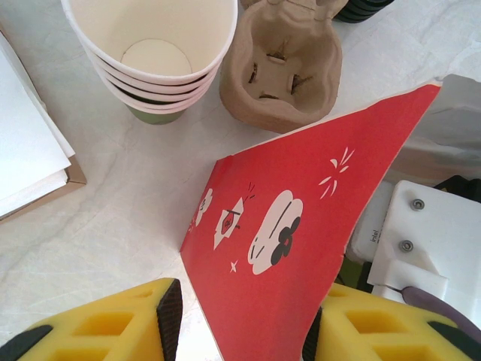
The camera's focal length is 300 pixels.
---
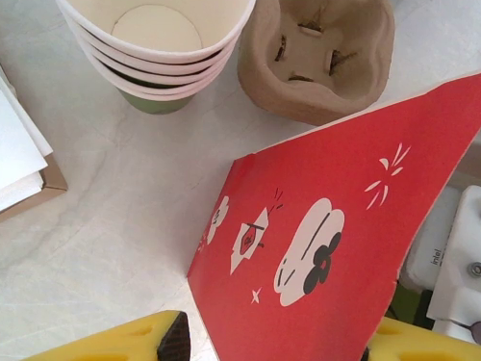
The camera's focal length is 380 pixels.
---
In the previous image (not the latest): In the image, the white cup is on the left.
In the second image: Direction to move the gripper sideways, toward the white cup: left.
